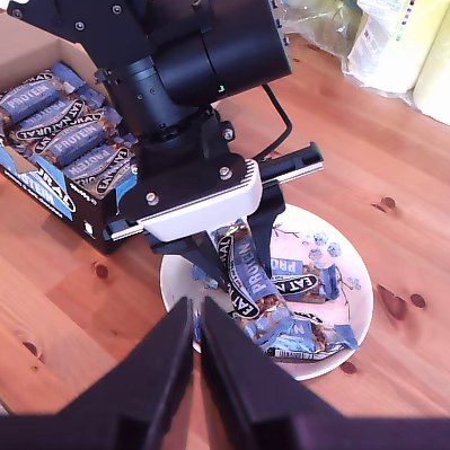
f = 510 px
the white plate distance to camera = 21 in
